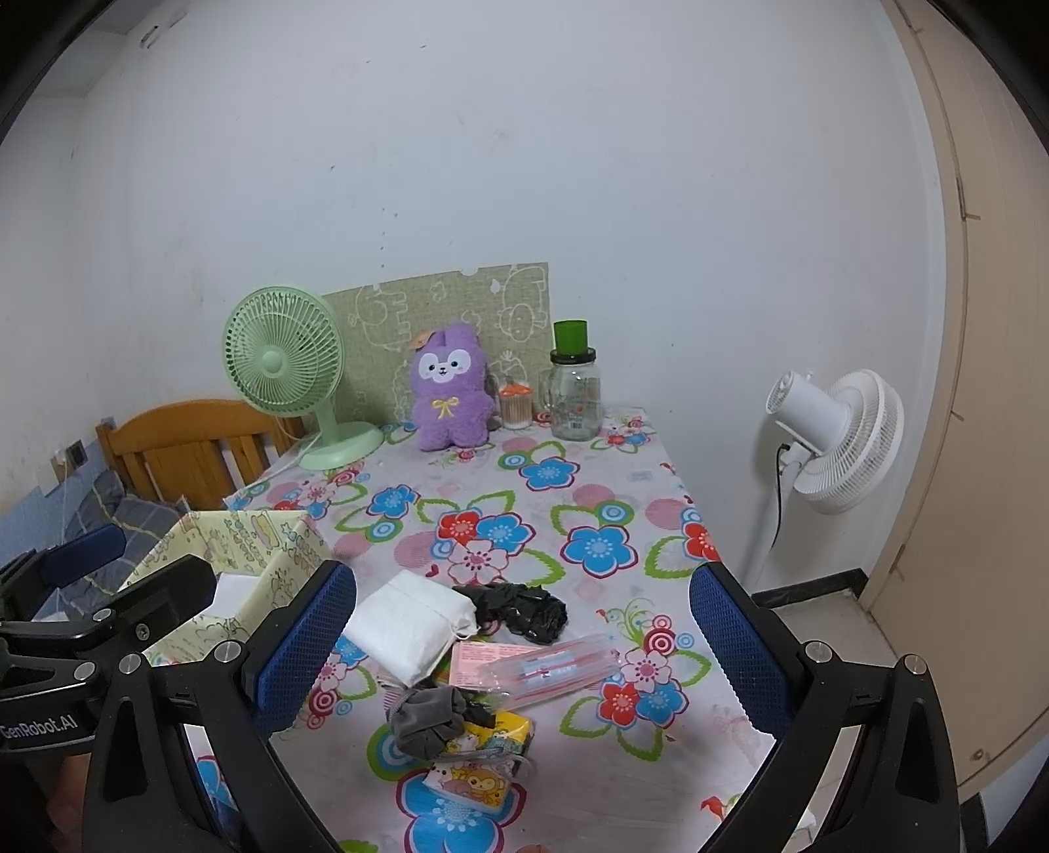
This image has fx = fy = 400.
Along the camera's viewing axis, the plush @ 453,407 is 0.647 metres out.
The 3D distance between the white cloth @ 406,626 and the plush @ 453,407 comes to 0.429 metres.
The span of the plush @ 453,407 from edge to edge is 0.124 metres.
